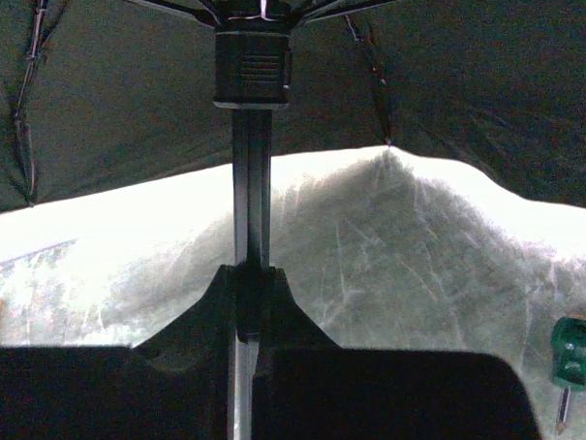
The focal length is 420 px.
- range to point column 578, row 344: 352 mm
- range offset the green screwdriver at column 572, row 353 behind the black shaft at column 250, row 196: 231 mm
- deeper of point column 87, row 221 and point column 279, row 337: Point column 87, row 221
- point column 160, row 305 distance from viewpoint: 491 mm
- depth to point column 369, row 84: 506 mm
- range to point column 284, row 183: 558 mm
